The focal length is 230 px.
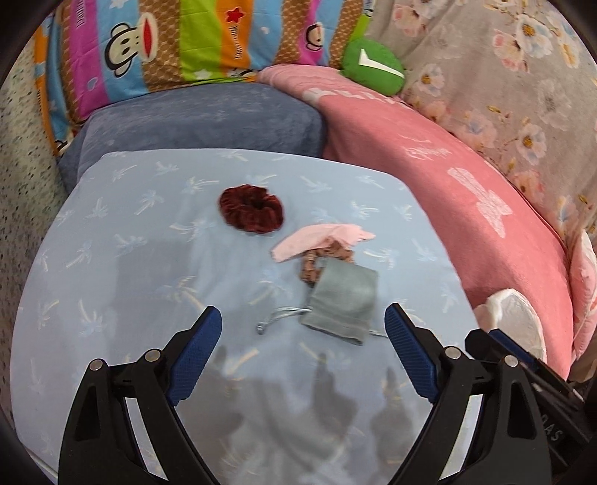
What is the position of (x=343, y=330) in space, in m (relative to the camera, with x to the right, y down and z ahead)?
(0.039, 0.086, 0.215)

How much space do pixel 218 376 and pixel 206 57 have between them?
893mm

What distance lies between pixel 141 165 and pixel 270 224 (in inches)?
10.72

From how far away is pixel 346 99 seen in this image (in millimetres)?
628

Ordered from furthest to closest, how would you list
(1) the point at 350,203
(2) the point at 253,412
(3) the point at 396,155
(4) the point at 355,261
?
(3) the point at 396,155
(1) the point at 350,203
(4) the point at 355,261
(2) the point at 253,412

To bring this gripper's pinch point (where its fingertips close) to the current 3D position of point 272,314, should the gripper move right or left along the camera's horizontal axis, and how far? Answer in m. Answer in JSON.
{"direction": "left", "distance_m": 0.031}

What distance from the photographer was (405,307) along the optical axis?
257 millimetres

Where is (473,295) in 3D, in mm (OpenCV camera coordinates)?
(392, 120, 415)

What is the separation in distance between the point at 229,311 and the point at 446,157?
68.9 centimetres

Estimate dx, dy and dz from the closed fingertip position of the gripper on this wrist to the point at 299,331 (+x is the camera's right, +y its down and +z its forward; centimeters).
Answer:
(-0.4, 5.1, 8.2)

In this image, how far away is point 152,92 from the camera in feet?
1.756

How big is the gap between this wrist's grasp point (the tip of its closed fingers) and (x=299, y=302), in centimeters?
10.6

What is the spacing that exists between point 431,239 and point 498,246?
0.616ft

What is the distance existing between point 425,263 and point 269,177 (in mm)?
276

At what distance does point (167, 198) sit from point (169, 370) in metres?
0.280

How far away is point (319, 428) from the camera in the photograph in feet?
0.507

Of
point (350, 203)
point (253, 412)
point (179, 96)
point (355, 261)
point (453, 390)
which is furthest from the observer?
point (179, 96)

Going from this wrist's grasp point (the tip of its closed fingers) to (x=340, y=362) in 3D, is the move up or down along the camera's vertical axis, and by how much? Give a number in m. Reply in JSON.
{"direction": "down", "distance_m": 0.081}

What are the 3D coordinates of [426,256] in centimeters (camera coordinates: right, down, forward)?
(19.4, 1.9, 32.7)

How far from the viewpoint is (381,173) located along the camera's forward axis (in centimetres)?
45.5

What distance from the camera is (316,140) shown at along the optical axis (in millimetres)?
691

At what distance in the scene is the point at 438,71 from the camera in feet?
2.359

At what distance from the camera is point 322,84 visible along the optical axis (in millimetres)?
691

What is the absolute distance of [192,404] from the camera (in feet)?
0.472

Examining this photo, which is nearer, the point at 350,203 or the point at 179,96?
the point at 350,203

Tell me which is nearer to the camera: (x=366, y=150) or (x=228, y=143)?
(x=228, y=143)

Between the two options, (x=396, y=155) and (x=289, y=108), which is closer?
(x=396, y=155)
